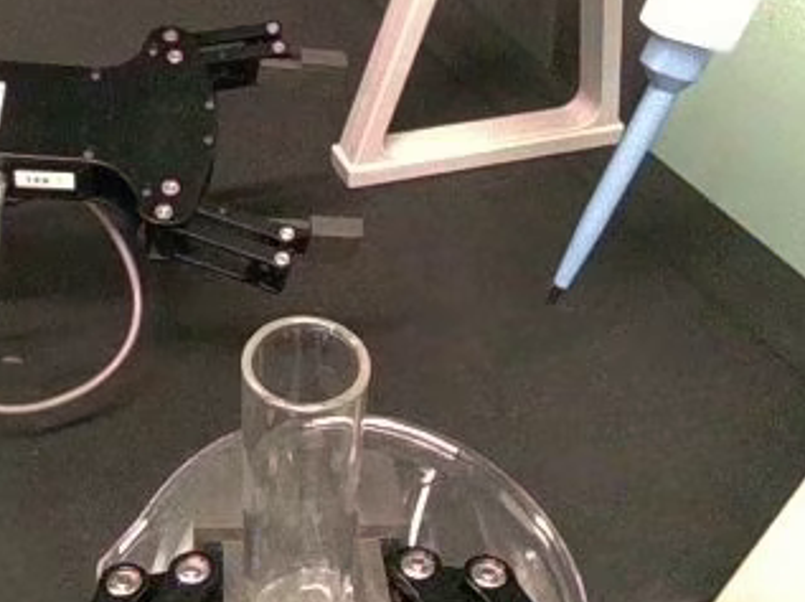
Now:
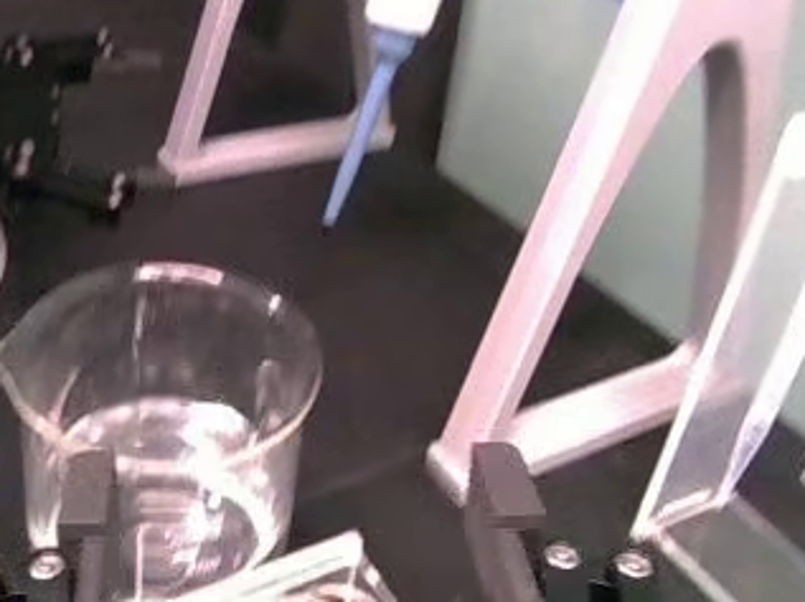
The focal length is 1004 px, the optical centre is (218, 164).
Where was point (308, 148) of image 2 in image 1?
[517, 146]
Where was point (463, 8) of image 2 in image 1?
out of view
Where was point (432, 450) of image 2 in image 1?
out of view
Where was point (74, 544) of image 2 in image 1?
on the gripper
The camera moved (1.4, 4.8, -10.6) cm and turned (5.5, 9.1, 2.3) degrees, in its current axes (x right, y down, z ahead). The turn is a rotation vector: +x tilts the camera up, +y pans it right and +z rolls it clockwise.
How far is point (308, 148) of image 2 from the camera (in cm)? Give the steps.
Match in image 1: (517, 146)
Lens distortion: small
With the camera's turn undone = (517, 146) rotated by (-5.5, -9.1, -2.3) degrees = (351, 233)
Shift in y = 233 − 148 = 85 px
Pixels from centre = 233 − 164 = 69 px
Depth = (focal length × move down − pixels from centre × move ahead) / shift = (1004 × 4.8 − 69 × (-10.6)) / 85 = (4819.2 − (-731.4)) / 85 = 5550.6 / 85 = 65.3 cm
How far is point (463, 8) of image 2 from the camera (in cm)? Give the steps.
Match in image 1: out of view, so can't triangulate
Depth by eye ≈ 100.6 cm
